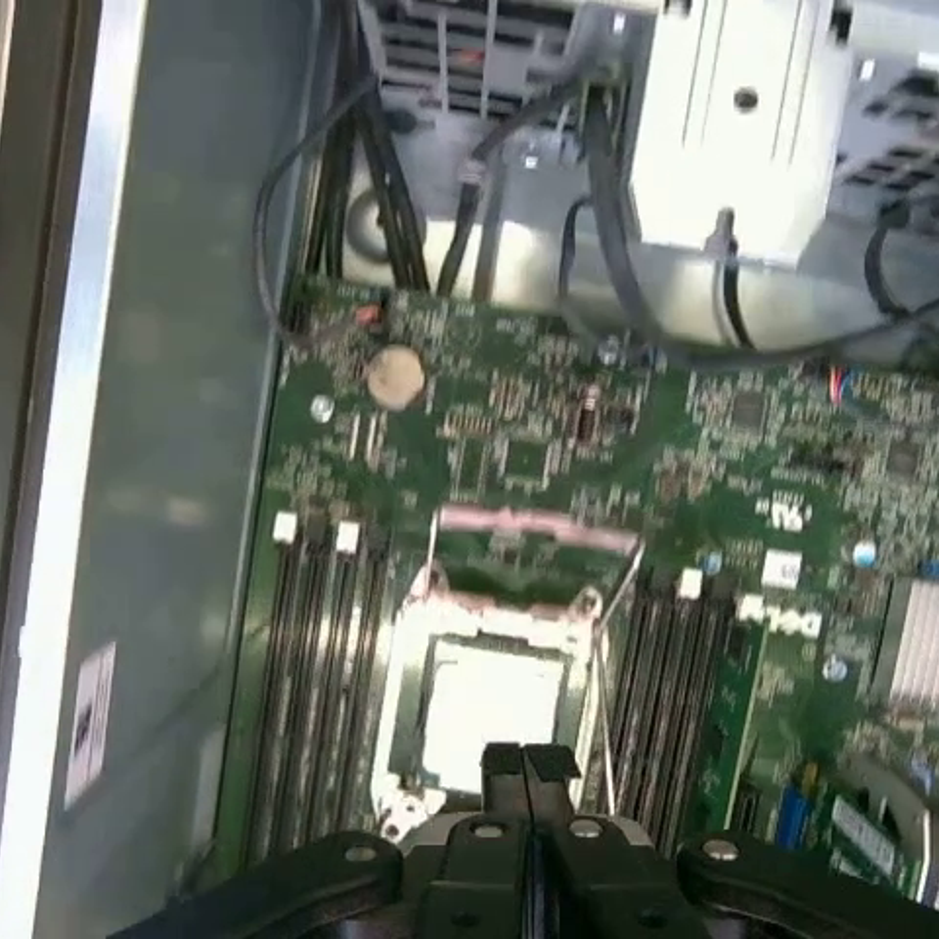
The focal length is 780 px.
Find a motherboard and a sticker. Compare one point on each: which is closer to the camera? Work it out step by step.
Motherboard: pixel (791, 597), depth ≈ 28.1 cm
Sticker: pixel (87, 744), depth ≈ 16.5 cm
Comparison: 16.5 < 28.1
Closer: sticker
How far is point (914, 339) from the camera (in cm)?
28.7
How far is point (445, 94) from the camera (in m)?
0.255
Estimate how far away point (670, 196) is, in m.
0.186
